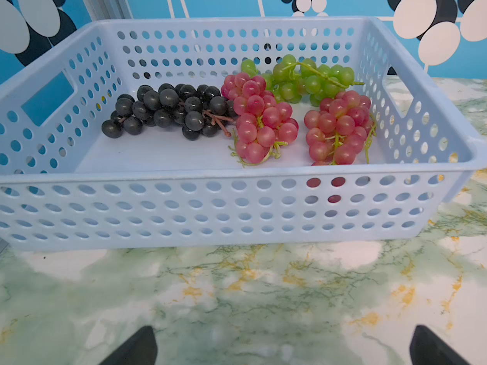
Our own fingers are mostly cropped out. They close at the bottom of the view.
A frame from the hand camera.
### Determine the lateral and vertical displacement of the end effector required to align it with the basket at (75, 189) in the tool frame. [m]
Left by 0.116 metres and up by 0.022 metres.

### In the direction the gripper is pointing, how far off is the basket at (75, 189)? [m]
About 0.072 metres.

